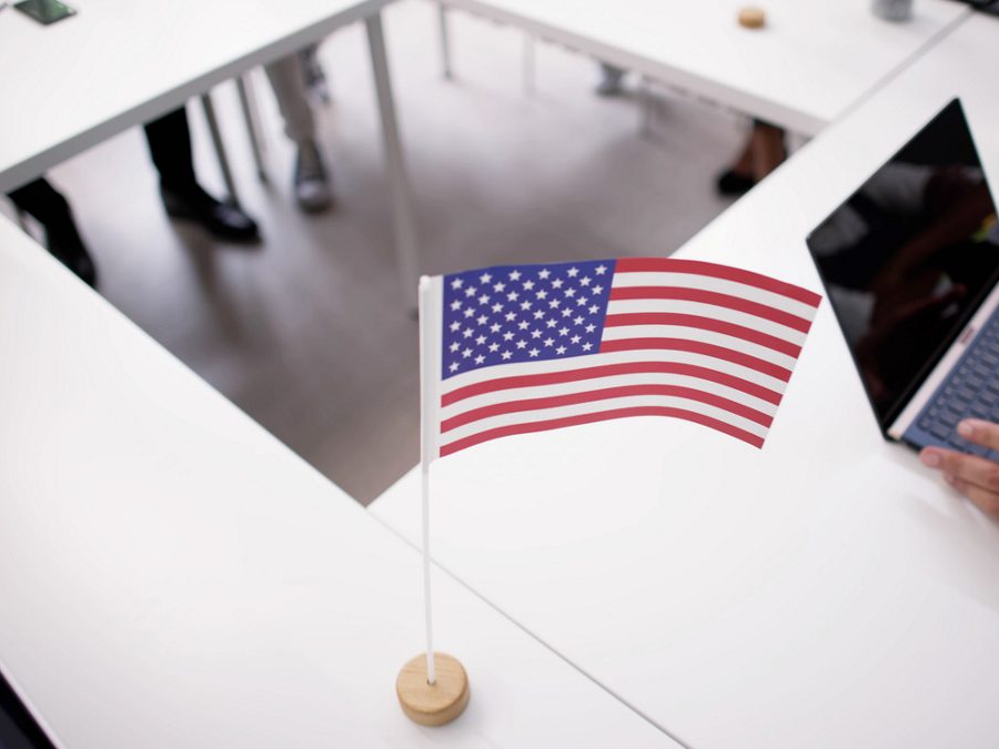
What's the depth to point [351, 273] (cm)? I'd say 203.4 cm.
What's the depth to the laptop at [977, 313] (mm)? Roughly 1060 mm.
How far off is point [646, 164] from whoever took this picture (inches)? 94.1 in from the camera.
